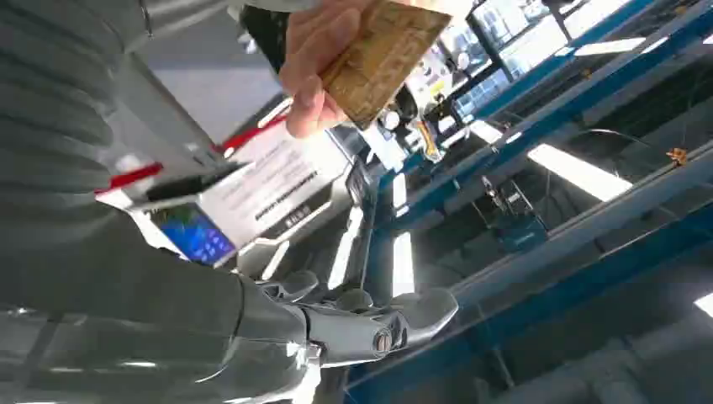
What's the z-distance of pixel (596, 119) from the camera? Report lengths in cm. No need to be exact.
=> 342 cm
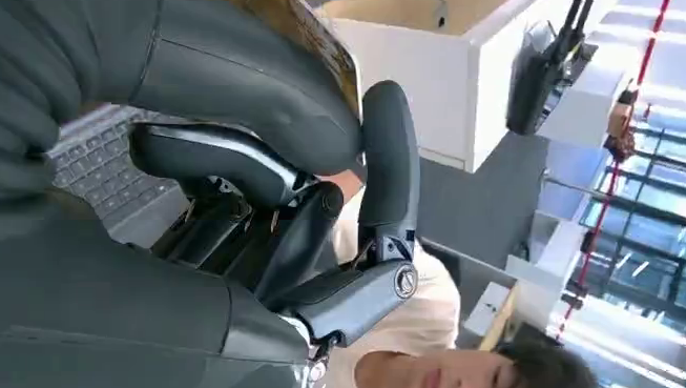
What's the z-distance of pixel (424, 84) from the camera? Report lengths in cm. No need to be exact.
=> 68 cm
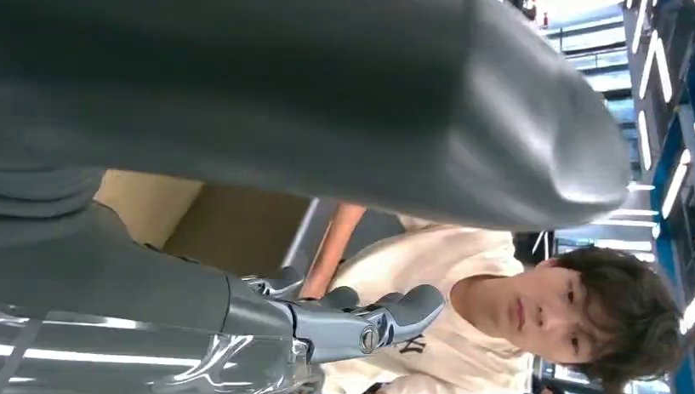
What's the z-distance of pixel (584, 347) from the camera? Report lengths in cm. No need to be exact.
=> 53 cm
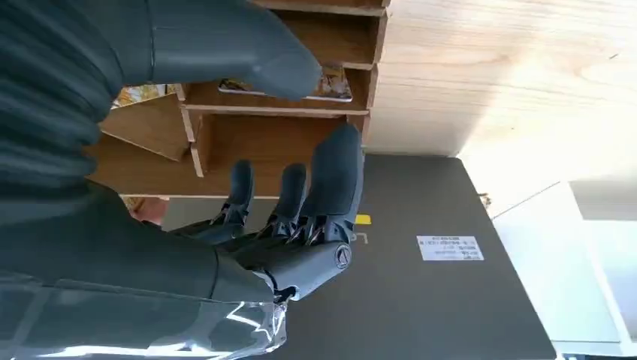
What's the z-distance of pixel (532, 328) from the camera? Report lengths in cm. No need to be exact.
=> 30 cm
